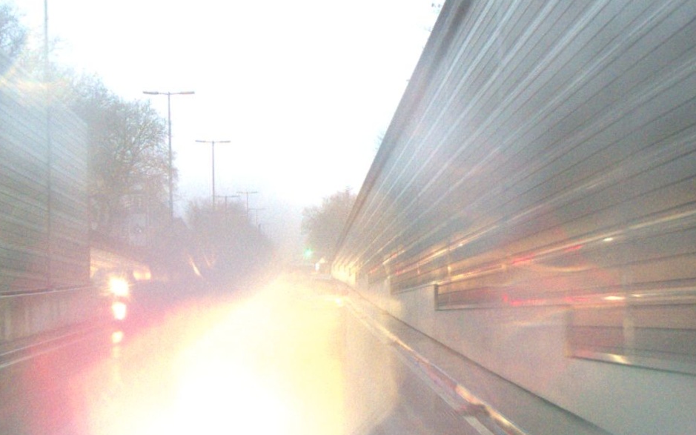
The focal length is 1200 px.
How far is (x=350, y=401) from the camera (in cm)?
2446

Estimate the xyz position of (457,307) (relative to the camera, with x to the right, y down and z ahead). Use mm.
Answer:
(1961, 1531, 21450)

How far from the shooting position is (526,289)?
14647 millimetres

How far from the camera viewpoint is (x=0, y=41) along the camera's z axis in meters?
22.0

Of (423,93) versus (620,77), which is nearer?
(620,77)

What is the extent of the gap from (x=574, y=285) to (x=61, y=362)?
55.9 ft

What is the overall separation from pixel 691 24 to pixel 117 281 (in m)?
44.0

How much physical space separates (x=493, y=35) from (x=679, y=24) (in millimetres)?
8570

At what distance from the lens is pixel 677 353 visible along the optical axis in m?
8.72

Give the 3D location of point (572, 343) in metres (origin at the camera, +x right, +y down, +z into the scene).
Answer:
(2.30, 1.24, 12.32)

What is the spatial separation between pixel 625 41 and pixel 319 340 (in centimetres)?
1516

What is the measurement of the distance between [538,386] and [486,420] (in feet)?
4.47

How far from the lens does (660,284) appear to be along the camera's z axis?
9.33 metres

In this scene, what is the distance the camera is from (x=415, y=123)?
94.9 ft

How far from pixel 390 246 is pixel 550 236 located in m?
23.8

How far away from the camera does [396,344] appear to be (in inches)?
983

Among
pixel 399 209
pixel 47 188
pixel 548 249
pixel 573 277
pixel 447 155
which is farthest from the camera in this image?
pixel 399 209

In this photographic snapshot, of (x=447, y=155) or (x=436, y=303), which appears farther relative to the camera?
(x=436, y=303)

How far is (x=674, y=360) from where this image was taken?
8892 mm

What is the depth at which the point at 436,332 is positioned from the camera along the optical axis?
2447 centimetres

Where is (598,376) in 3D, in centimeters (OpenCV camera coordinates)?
(231, 140, 1107)

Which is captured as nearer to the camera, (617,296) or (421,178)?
(617,296)

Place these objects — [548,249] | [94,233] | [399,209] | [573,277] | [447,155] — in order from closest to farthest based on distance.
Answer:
[573,277] → [548,249] → [447,155] → [94,233] → [399,209]
